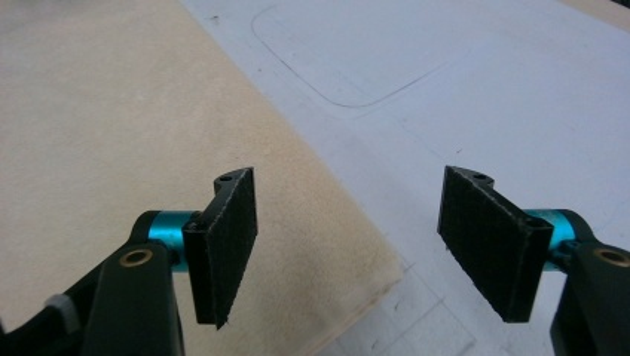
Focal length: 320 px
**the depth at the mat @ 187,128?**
20.4 centimeters

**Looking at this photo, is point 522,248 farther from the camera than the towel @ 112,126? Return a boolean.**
false

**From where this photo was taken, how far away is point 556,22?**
25.9 centimeters

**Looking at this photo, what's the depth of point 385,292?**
14.9 centimeters

